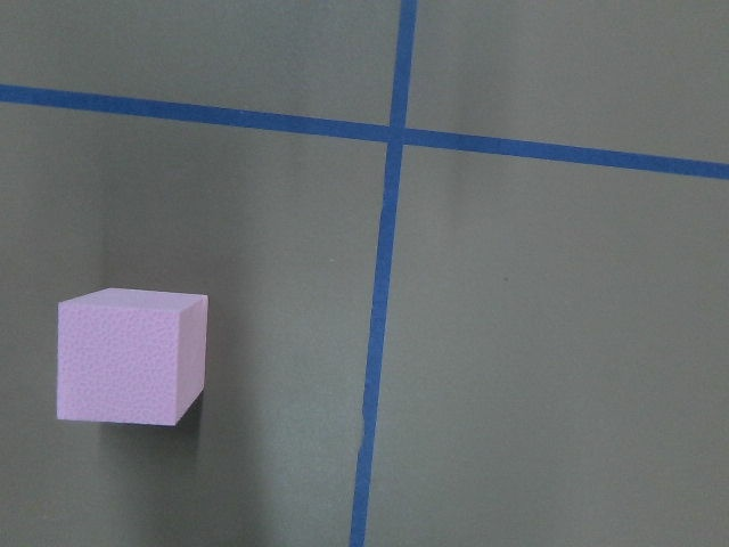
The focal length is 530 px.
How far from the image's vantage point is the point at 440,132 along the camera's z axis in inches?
12.89

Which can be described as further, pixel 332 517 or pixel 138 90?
pixel 332 517

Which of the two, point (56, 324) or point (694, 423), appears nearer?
point (56, 324)

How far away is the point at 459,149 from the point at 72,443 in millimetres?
309

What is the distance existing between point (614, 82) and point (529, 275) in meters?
0.132

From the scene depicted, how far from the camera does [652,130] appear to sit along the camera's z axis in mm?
336

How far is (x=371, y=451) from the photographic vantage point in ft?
1.148

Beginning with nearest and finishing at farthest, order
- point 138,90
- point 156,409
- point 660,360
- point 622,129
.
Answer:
point 156,409
point 138,90
point 622,129
point 660,360

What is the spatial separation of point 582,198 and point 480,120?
3.31 inches

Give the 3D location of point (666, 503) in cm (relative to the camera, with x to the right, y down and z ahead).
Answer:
(21.4, 16.4, 37.1)

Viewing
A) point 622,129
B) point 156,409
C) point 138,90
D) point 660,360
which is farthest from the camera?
point 660,360

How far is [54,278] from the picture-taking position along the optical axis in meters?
0.322

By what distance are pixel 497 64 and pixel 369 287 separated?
0.160 metres

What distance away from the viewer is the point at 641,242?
345 mm

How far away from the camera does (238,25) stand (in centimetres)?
31.1

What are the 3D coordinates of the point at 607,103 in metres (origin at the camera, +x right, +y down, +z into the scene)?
(0.154, -0.107, 0.332)

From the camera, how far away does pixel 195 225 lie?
0.324m

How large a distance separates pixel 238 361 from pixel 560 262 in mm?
218

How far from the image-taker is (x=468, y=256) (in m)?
0.338

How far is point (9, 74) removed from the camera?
1.002ft

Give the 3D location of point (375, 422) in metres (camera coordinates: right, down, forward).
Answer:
(0.007, 0.100, 0.348)

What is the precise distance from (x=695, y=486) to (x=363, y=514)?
23.6 centimetres

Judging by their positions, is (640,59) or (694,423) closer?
(640,59)
